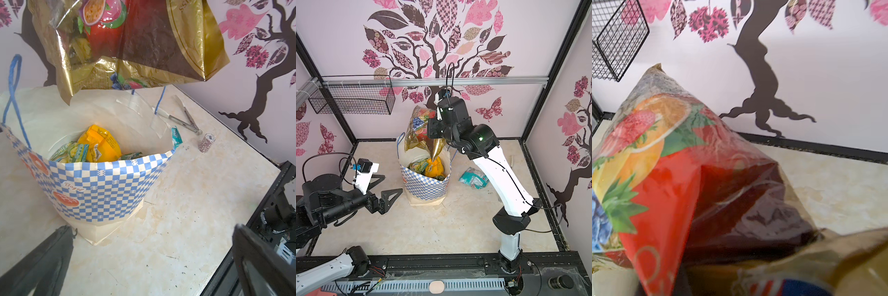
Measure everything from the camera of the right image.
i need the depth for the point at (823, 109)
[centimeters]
Around 62.2 centimeters.
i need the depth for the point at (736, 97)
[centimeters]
Around 62.9 centimeters.
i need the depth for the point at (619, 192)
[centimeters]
Around 7.7 centimeters.
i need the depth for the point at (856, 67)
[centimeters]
Around 52.6 centimeters.
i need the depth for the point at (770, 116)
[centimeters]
Around 66.5 centimeters.
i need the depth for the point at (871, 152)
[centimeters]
Around 68.9 centimeters.
